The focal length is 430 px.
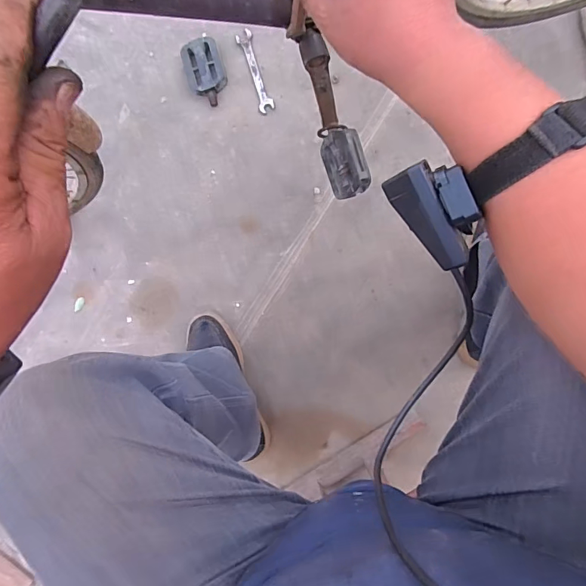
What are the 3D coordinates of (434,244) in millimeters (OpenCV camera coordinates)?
(90, -31, 273)

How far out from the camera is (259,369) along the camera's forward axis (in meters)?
0.78

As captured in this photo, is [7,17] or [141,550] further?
[141,550]

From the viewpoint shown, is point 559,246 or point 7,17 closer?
point 7,17

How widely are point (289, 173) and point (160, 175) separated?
0.24m

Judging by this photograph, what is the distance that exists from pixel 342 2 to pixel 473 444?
32.6 cm

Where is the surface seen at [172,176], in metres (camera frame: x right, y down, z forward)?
(-0.223, -0.214, 0.794)

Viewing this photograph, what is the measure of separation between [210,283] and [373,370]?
0.34m

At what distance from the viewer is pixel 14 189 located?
14.1 centimetres

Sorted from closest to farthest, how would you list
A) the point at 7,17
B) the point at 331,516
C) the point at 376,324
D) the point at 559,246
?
the point at 7,17 → the point at 559,246 → the point at 331,516 → the point at 376,324

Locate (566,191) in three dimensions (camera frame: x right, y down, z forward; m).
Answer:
(0.138, -0.052, 0.218)

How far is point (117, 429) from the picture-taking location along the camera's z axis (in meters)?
0.36

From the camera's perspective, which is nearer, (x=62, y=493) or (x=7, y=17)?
(x=7, y=17)

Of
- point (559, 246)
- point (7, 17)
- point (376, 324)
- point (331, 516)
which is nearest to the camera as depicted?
point (7, 17)

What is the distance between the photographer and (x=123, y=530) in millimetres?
337

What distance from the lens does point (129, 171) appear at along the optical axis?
2.626 ft

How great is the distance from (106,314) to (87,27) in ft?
1.75

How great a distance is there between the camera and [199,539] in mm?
352

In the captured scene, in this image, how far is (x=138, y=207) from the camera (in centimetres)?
80.3

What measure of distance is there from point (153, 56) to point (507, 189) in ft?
2.50

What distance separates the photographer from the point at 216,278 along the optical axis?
0.79 m

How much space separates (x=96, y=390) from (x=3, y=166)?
27.3 cm

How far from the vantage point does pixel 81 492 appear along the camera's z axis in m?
0.34
